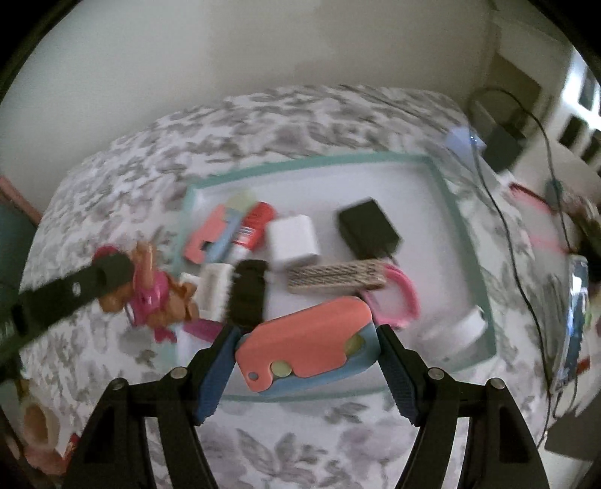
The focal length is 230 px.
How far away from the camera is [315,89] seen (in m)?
0.361

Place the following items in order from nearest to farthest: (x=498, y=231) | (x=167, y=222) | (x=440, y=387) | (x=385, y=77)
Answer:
1. (x=440, y=387)
2. (x=498, y=231)
3. (x=167, y=222)
4. (x=385, y=77)

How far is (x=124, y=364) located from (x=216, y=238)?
0.190 meters

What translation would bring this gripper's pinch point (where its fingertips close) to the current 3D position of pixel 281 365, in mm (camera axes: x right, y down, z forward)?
(-11, 9, -32)

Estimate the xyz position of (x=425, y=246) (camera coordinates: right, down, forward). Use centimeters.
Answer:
(11.7, -1.8, 20.4)

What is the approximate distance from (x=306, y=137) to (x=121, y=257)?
280mm

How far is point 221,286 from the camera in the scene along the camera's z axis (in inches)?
7.03

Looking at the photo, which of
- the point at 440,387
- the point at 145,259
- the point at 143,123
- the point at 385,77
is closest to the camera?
the point at 440,387

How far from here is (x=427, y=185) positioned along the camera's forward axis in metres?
0.233

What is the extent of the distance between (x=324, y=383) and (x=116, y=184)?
51.2 cm

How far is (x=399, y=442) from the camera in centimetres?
13.8

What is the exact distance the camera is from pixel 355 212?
19.2 centimetres

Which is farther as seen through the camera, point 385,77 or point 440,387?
point 385,77

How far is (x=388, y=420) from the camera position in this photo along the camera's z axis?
148 mm

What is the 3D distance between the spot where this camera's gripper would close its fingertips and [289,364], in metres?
0.035

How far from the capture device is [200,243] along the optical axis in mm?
213

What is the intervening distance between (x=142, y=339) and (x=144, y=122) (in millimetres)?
587

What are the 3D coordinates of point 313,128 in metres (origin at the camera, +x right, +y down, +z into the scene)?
(0.012, -0.199, 0.296)

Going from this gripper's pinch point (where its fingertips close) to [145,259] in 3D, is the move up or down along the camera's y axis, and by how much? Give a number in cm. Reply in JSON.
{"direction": "up", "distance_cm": 3.9}

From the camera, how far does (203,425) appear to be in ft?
0.524

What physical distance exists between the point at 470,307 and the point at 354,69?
1.624ft

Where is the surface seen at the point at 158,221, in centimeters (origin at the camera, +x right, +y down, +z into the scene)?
(-19.8, -5.9, 26.6)

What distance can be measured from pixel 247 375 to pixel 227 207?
0.588ft

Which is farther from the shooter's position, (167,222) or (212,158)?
(212,158)

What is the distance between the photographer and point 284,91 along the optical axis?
1.218 ft

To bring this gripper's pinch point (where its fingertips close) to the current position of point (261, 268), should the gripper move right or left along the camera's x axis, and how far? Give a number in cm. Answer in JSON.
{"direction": "left", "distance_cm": 3.6}
